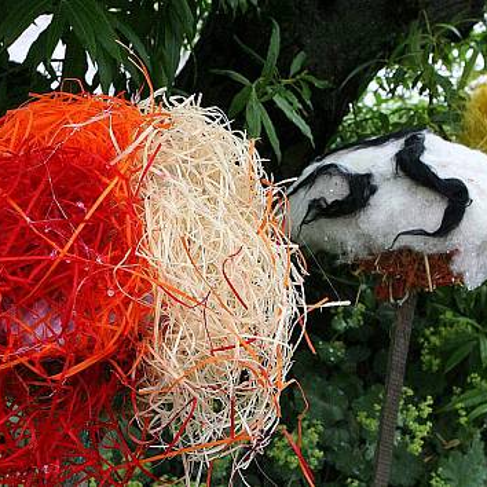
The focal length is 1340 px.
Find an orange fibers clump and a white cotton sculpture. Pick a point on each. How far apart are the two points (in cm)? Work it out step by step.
Orange fibers clump: at (410, 273), depth ≈ 143.0 cm
White cotton sculpture: at (414, 204), depth ≈ 137.8 cm
Gap across the image ≈ 7.2 cm
Depth gap = 143.0 - 137.8 = 5.2 cm
Straight-line distance = sqrt(gap across the image^2 + depth gap^2) = sqrt(7.2^2 + 5.2^2) = 8.9 cm
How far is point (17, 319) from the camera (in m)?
1.081
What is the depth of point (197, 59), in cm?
188.1
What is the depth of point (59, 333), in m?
1.090
